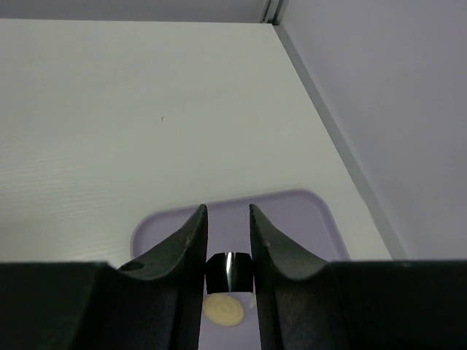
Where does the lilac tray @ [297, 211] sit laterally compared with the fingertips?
Probably 0.078 m right.
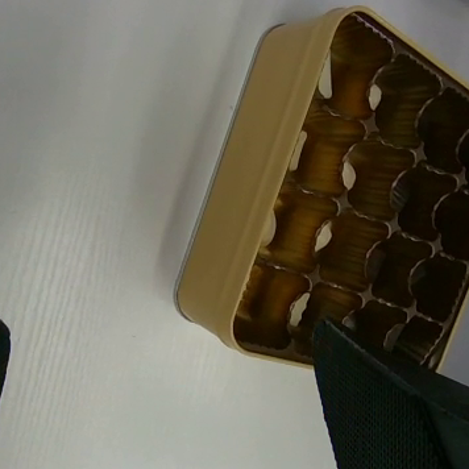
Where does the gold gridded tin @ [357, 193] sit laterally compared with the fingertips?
Probably 0.120 m right.
